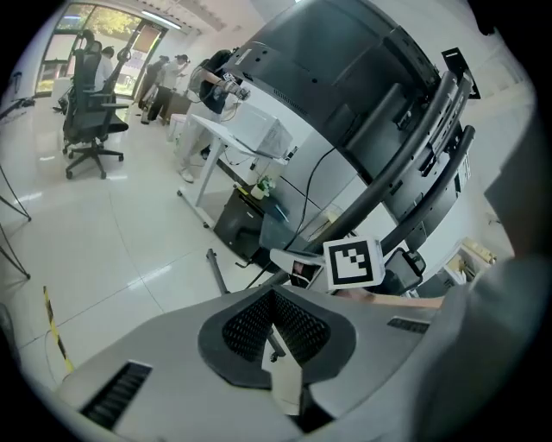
Q1. distance from camera to the surface at (163,204) in inches? Answer in a sentence.
A1. In this image, the depth of the surface at (163,204) is roughly 37.7 in.

Q2. Find out if the surface at (253,235) is farther than 80 in from the camera
A2. no

Q3. What distance is the surface at (178,129) from the camera at in inches? Answer in a sentence.
A3. As far as I can tell, the surface at (178,129) is 65.8 in from the camera.

Q4. Camera-wise, the surface at (241,228) or the surface at (340,268), which is closer? Answer in a sentence.
A4. Of the surface at (340,268) and the surface at (241,228), the one nearer the lens is the surface at (340,268).

Q5. What's the distance from my viewpoint to the surface at (203,230) in inches? Answer in a sentence.
A5. The surface at (203,230) lies at roughly 41.9 in from the camera.

